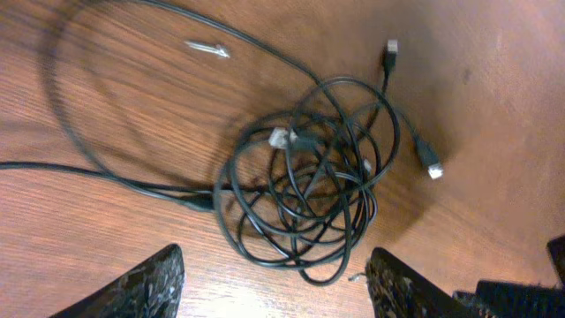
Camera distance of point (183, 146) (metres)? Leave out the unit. 0.174
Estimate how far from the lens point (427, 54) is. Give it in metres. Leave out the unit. 0.270
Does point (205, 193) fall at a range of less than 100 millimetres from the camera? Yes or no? No
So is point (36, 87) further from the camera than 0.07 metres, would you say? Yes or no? Yes
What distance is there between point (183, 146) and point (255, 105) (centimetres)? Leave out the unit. 5.4
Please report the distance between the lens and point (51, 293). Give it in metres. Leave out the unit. 0.150
